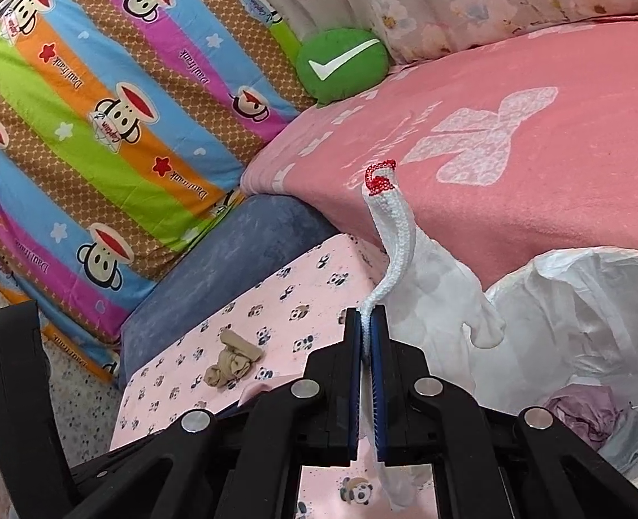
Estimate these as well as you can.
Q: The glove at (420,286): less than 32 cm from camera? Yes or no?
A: Yes
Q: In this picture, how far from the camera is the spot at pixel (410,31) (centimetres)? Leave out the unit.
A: 95.1
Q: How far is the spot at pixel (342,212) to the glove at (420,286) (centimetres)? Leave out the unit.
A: 58.5
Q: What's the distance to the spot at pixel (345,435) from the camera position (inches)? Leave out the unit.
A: 2.8
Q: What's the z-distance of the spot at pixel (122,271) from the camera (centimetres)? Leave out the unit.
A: 104.4
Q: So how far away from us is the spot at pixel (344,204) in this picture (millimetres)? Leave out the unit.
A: 663
